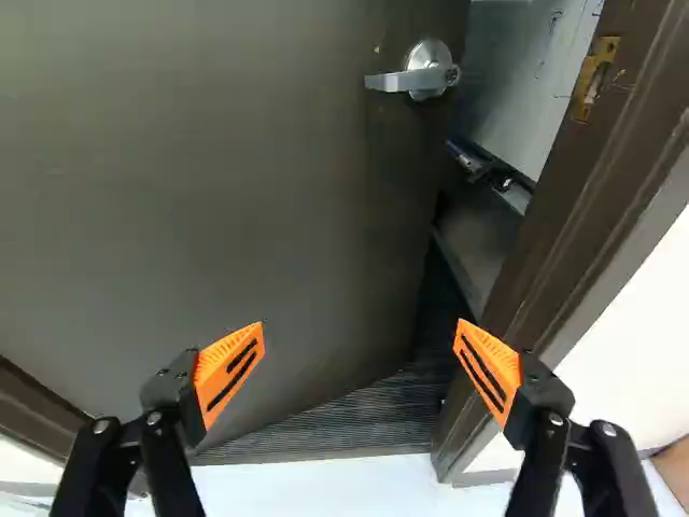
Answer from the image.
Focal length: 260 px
How far is the dark door near <215, 193> away from the silver lever handle near <415, 79>?
34.9cm

How far is the surface at <627, 86> away from the surface at <213, 167>?
47.7cm

How far is the surface at <515, 73> away from the surface at <482, 406>?
97.4cm

